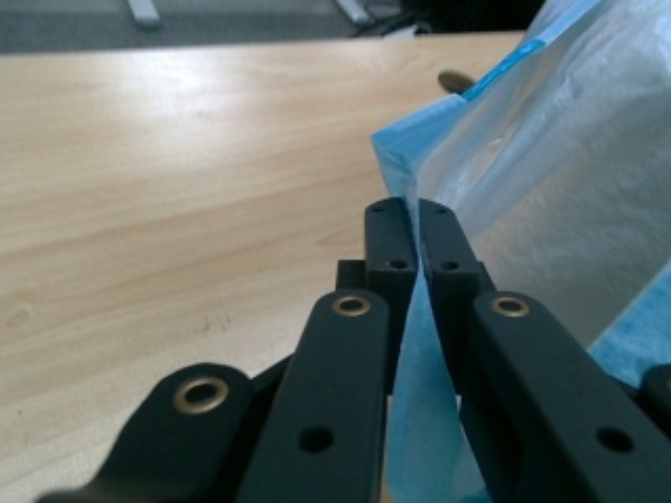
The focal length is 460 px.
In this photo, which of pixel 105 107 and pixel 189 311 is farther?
pixel 105 107

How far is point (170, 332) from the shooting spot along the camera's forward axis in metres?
0.234

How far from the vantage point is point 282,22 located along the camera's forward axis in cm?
161.2

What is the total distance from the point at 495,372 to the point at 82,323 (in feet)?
0.715

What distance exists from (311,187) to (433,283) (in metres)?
0.239

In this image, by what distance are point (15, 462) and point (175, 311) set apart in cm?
8.5

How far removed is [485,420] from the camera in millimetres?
72

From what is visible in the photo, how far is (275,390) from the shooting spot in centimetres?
6.9

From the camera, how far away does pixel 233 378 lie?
6.3cm

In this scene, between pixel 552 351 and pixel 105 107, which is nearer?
pixel 552 351

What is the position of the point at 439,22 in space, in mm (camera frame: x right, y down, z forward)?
(401, -884, 1708)

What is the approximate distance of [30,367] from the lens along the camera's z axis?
21.1 centimetres

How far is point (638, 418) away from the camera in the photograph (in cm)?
5.0

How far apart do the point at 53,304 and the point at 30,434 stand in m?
0.061

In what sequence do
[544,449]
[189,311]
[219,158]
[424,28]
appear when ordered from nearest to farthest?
[544,449] → [189,311] → [219,158] → [424,28]

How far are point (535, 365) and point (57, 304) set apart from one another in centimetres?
23.5

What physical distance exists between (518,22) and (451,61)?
1.190 metres

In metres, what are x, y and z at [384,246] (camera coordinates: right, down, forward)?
(0.010, -0.001, 0.094)

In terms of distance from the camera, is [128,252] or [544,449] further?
[128,252]

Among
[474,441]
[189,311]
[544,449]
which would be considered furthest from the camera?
[189,311]

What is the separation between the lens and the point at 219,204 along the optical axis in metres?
0.288

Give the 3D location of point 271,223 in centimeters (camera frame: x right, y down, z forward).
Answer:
(-3.9, -1.8, 28.9)

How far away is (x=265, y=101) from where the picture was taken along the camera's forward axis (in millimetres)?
358
